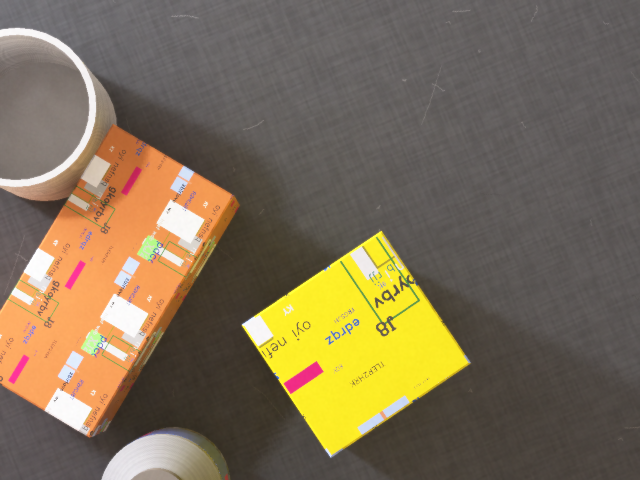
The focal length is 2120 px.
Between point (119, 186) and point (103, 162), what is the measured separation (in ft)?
0.044

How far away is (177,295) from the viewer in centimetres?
100.4

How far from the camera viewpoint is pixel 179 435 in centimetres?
98.7

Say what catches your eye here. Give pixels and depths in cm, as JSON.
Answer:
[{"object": "box", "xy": [108, 281], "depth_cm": 98.6}]

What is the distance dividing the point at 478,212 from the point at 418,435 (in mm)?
115

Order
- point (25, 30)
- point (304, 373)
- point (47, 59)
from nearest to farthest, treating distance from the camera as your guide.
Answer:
point (304, 373) < point (25, 30) < point (47, 59)

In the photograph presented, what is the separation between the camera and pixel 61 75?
3.485 feet

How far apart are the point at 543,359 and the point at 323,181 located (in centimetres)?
14.2

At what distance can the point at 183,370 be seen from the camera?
1060mm

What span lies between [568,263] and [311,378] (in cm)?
23.0

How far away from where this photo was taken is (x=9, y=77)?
3.484ft

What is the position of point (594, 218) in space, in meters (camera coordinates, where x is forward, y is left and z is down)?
(1.063, -0.138, -0.011)

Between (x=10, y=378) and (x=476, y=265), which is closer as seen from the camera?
(x=10, y=378)

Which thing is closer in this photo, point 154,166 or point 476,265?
point 154,166

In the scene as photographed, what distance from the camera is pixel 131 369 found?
39.02 inches

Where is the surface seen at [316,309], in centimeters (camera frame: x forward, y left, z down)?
(87.7, 0.1, 2.9)

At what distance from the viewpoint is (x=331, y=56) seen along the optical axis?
106.7 cm

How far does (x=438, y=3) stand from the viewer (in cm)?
106.8
